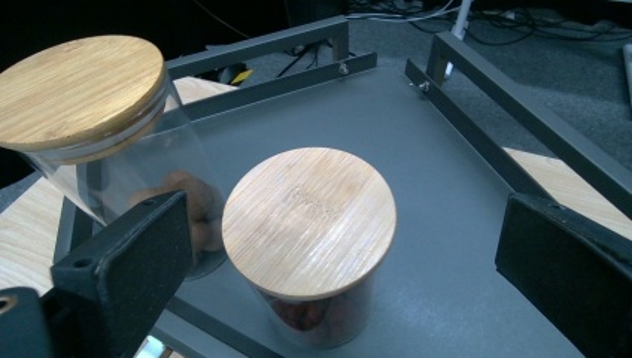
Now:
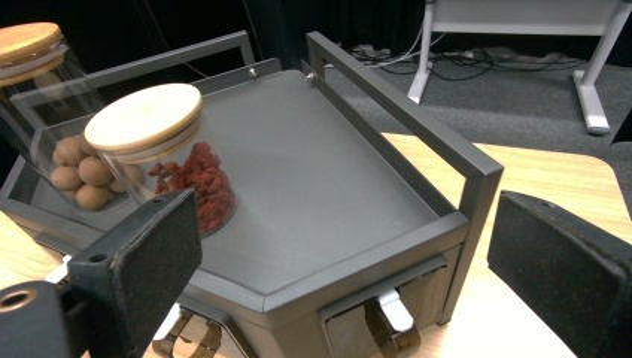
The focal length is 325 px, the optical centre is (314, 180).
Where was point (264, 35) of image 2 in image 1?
out of view
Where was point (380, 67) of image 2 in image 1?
[410, 23]
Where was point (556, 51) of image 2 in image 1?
[608, 19]
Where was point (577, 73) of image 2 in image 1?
[628, 47]
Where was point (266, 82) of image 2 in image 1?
[358, 82]
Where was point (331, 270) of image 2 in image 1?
out of view
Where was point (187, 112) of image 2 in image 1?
[386, 230]
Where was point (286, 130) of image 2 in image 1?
[407, 167]
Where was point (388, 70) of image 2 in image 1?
[419, 27]
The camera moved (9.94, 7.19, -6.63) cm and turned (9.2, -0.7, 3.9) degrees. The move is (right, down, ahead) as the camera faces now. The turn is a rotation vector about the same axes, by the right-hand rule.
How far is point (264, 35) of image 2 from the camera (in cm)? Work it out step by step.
In image 1: out of view, so can't triangulate
Depth ≈ 148.6 cm
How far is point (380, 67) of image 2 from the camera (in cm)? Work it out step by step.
In image 1: (410, 23)
Lens distortion: small
Corrected for the turn = (410, 23) rotated by (-9.2, 0.7, -3.9) degrees = (400, 77)
Disparity in x = 400 - 380 = 20 px
Pixels from centre = 400 - 314 = 86 px
Depth = (focal length · move right - pixels from centre · move ahead) / disparity = (325 · 9.94 - 86 · (-6.63)) / 20 = (3230.5 - (-570.18)) / 20 = 3800.68 / 20 = 190.0 cm
